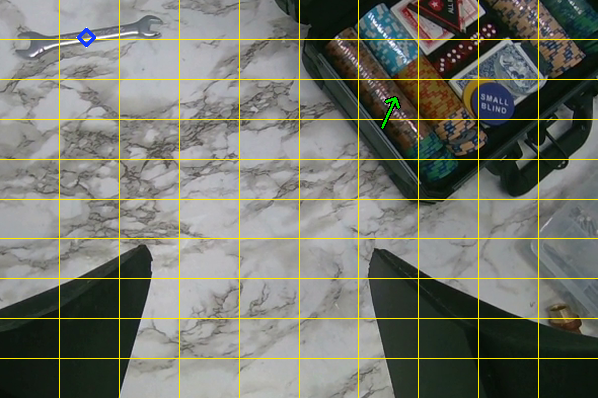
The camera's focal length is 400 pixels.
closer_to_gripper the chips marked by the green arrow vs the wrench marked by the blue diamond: The chips.
